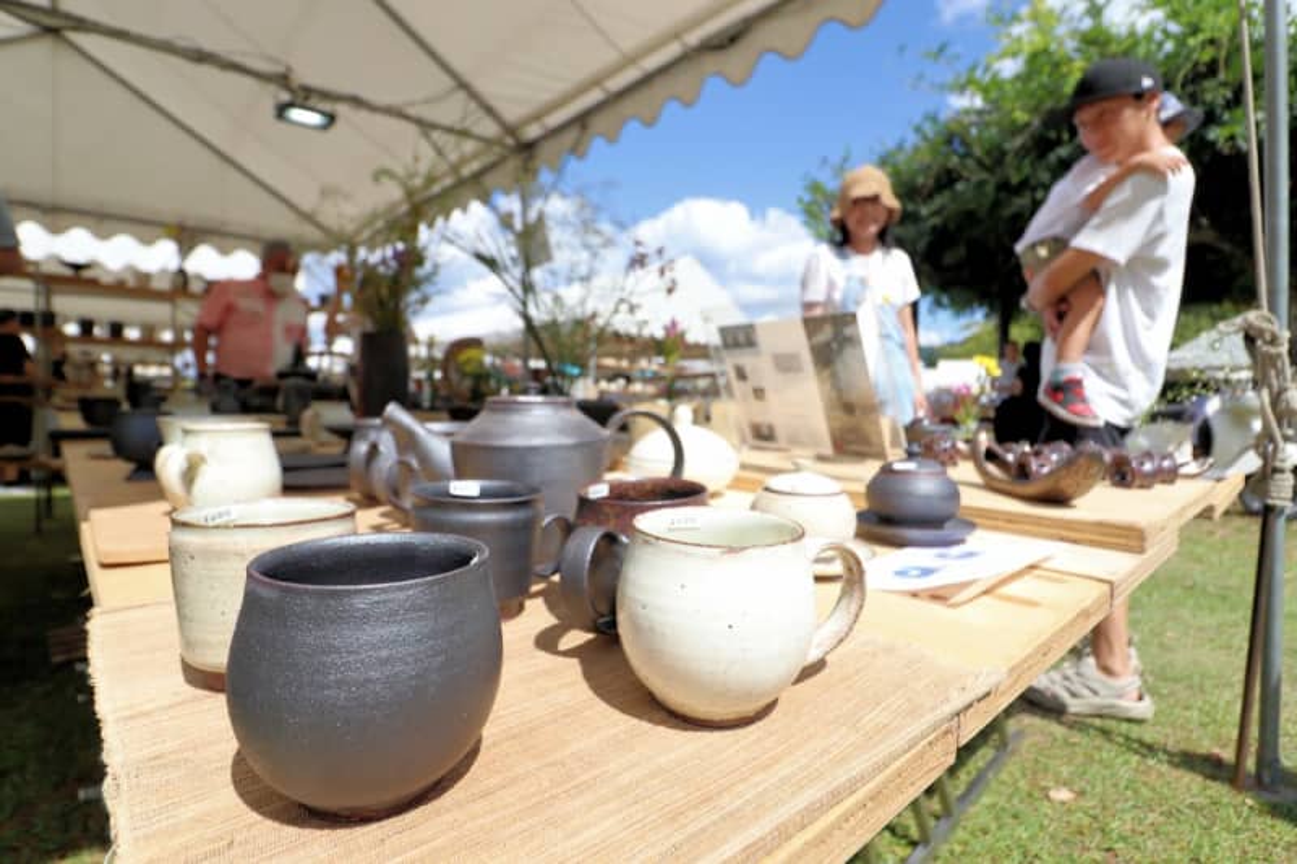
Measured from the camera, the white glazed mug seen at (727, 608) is 37.4 centimeters away.
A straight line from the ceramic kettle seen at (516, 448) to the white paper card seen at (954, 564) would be 34.0 centimeters long.
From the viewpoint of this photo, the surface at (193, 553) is 41.8 centimeters away.
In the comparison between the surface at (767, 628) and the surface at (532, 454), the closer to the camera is the surface at (767, 628).
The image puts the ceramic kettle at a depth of 61.9 centimeters.
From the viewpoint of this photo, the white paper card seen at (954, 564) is 60.8 centimeters away.
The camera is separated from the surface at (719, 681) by 37.7 centimeters.
